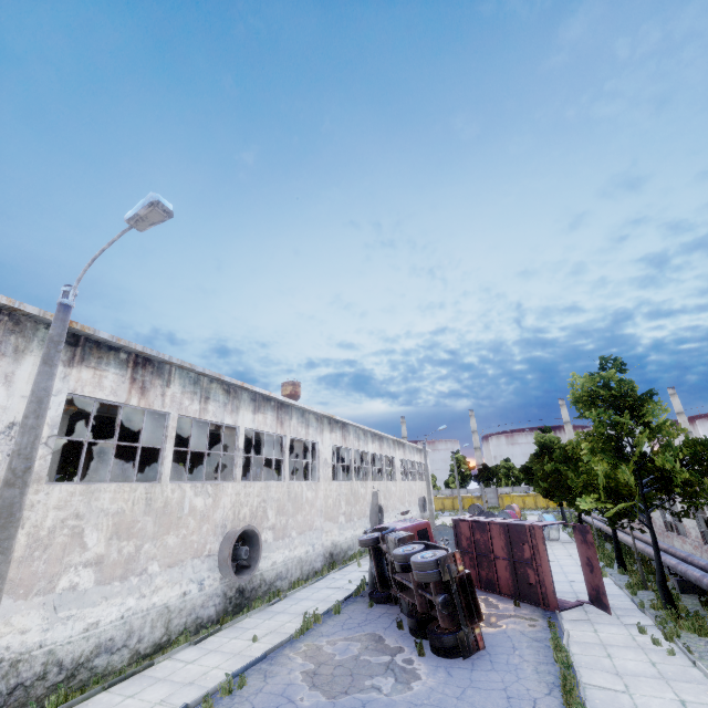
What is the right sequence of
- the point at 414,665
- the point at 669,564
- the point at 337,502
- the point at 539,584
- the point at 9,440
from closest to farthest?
the point at 9,440 < the point at 414,665 < the point at 539,584 < the point at 669,564 < the point at 337,502

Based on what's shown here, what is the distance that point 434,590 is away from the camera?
11602 mm

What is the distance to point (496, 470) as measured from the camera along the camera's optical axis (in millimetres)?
75812

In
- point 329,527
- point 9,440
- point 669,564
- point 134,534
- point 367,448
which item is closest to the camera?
point 9,440

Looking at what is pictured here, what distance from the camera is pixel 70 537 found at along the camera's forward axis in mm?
10203

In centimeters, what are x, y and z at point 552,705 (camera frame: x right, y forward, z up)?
(464, 827, -821)

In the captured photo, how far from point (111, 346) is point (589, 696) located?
1689 cm

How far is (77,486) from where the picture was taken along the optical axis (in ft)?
34.8

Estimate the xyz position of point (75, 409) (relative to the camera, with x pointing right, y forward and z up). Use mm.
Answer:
(-10371, 13195, -2082)

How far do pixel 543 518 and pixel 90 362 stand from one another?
112ft

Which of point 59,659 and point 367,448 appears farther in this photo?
point 367,448

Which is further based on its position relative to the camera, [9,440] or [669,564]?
[669,564]

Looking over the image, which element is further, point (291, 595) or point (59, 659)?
point (291, 595)

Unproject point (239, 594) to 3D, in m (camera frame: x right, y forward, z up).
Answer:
(-5.06, 15.66, -10.64)

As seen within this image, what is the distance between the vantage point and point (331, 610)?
15.4 meters

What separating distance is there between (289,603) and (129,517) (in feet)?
29.5

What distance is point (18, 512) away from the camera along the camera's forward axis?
572cm

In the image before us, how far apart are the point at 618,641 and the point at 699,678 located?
2.46 m

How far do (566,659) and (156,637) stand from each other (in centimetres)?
1284

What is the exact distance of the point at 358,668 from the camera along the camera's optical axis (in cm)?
1033

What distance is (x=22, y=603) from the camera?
902 cm

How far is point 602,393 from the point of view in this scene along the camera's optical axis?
1628cm

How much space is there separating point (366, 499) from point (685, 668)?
75.1ft
